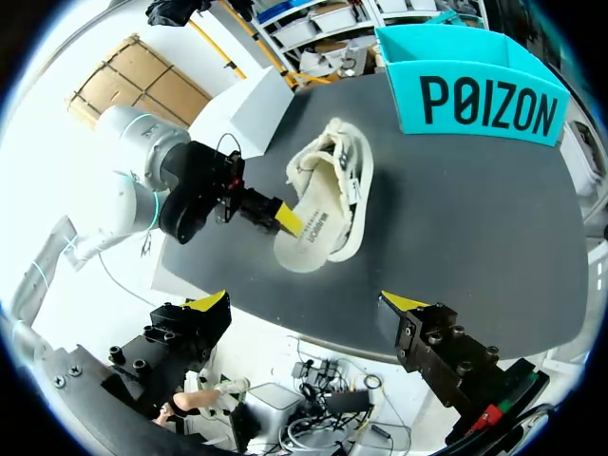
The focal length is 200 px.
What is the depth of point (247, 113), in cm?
44.6
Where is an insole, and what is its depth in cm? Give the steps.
Position in the image: (302, 254)
Opposite edges: (294, 208), (341, 234)
Apparent size = sqrt((341 - 294)**2 + (234 - 208)**2) = 54 px
Real size ~ 6.7 cm
Distance = focal length * real size / apparent size = 200 * 6.7 / 54 = 24.8 cm
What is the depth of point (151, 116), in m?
0.189
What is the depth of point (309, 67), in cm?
195.4
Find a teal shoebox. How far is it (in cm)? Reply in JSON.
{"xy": [431, 76], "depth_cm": 19.2}
